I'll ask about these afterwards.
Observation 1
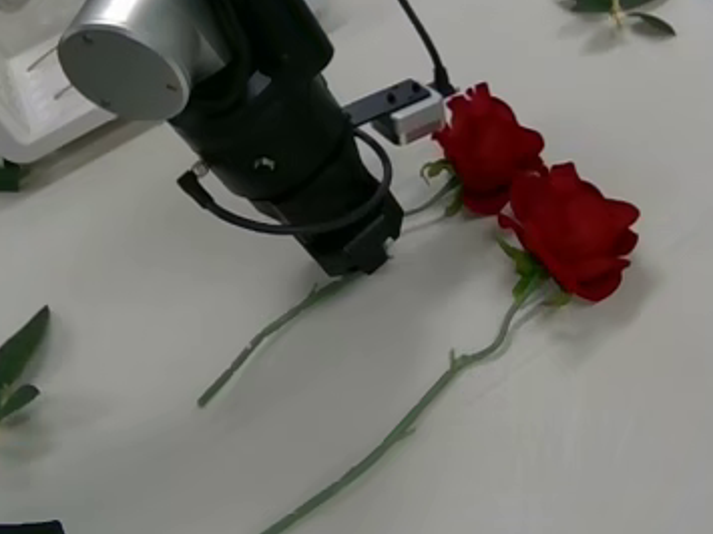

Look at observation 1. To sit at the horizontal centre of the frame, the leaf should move right.
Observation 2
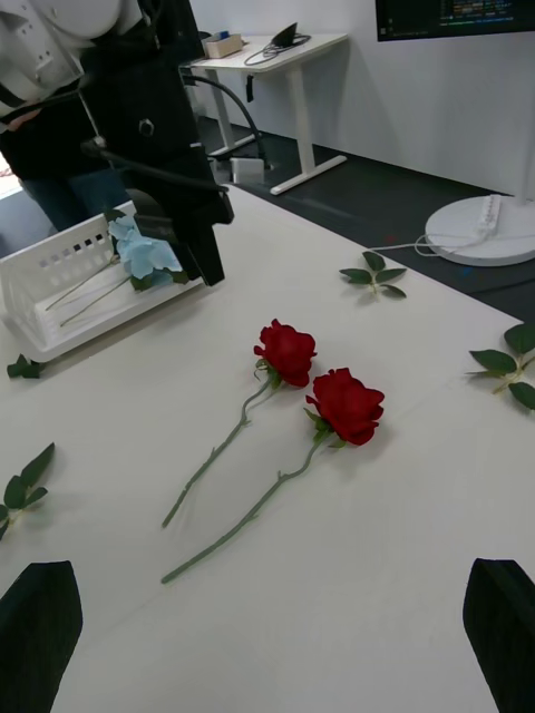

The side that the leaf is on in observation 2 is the left.
